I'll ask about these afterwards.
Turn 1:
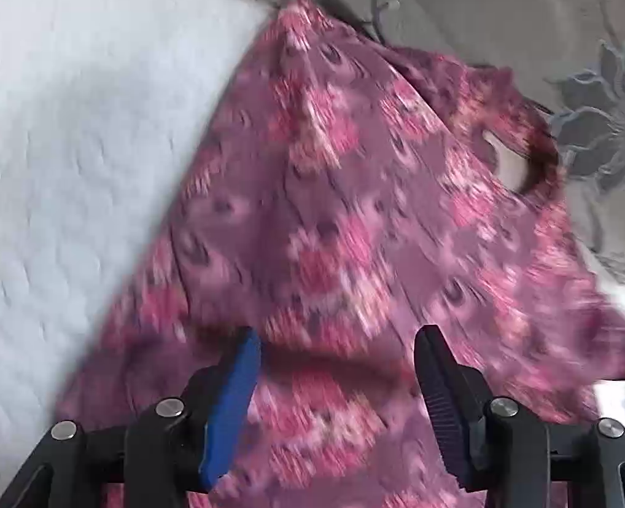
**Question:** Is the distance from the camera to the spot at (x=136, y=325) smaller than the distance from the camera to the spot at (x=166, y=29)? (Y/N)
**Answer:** Y

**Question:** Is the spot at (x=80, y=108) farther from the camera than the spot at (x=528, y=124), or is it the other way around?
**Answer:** The spot at (x=528, y=124) is further.

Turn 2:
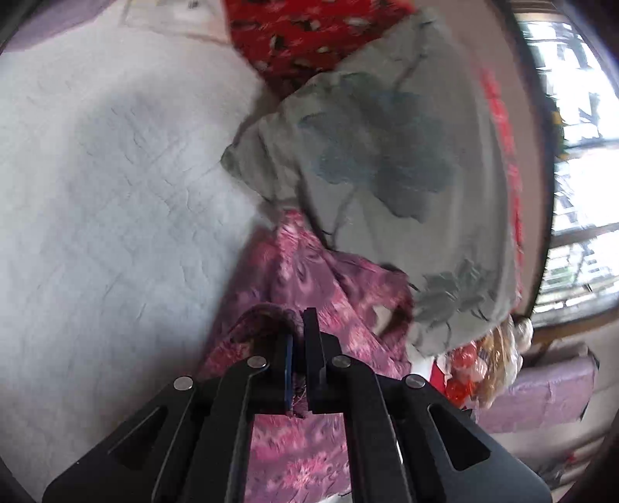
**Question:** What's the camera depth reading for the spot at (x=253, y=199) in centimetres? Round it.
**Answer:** About 21 centimeters from the camera.

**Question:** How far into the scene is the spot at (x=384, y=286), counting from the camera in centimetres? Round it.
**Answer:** Looks like 26 centimeters.

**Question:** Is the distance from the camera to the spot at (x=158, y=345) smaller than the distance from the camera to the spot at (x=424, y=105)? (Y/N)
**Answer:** Y

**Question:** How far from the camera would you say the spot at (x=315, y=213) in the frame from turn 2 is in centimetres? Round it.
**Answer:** The spot at (x=315, y=213) in the frame from turn 2 sits about 22 centimeters away.

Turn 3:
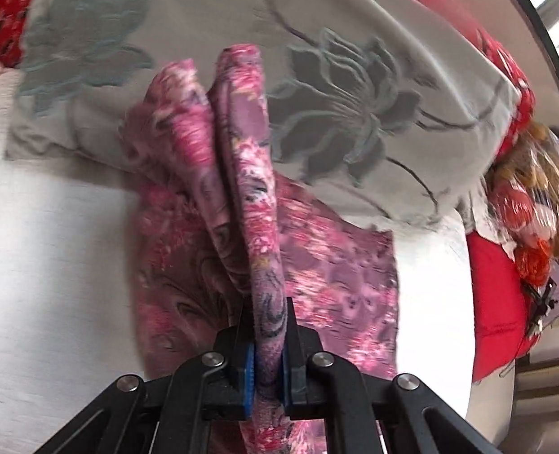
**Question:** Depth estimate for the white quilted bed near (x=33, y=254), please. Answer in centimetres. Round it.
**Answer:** 18 centimeters or so.

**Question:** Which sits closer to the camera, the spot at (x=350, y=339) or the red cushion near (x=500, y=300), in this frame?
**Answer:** The spot at (x=350, y=339), by the look of it.

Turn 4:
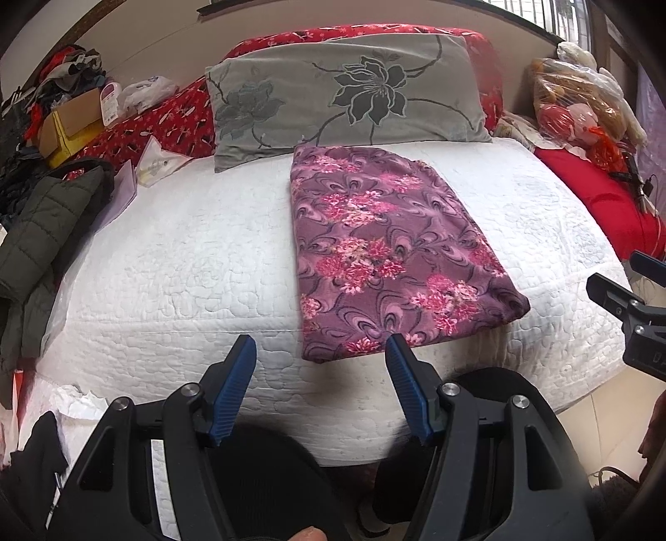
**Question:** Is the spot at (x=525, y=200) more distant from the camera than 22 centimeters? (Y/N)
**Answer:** Y

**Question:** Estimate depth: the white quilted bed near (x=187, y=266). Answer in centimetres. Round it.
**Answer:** Close to 28 centimeters.

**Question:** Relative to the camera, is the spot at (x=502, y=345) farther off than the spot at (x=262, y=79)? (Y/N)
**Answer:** N

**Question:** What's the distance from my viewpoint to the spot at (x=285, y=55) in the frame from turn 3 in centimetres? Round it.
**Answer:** It's roughly 20 centimeters from the lens.

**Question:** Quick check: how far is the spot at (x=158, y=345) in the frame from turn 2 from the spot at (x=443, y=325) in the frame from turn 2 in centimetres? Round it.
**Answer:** I get 42 centimeters.

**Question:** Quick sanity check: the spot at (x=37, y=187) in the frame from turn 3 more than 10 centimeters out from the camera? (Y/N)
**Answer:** Y

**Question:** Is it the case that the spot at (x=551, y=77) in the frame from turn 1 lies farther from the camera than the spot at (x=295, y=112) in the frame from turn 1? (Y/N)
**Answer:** Y

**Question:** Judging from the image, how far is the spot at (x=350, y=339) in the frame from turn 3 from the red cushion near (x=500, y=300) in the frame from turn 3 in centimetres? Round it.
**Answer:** ~52 centimeters

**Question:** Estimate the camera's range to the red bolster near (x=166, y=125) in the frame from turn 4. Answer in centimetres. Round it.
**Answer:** Around 50 centimeters.

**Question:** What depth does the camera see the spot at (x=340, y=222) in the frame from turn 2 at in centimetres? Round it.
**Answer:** Somewhere near 23 centimeters.

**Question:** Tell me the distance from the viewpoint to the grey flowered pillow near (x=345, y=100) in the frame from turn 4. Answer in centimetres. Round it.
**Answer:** That's 42 centimeters.

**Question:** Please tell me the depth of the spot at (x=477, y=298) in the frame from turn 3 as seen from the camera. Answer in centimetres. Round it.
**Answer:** Estimated at 50 centimeters.

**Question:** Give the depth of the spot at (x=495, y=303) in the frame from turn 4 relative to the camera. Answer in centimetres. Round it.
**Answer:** 20 centimeters from the camera.

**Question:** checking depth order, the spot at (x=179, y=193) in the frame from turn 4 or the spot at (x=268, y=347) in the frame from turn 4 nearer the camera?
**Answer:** The spot at (x=268, y=347) in the frame from turn 4 is closer to the camera.

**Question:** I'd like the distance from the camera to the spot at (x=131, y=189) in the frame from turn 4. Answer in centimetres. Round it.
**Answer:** It's 48 centimeters away.

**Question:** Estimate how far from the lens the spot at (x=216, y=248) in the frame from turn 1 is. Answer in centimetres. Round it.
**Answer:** It's 16 centimeters away.

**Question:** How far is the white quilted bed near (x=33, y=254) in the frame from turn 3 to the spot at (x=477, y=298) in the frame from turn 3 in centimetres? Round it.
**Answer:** The distance is about 77 centimeters.

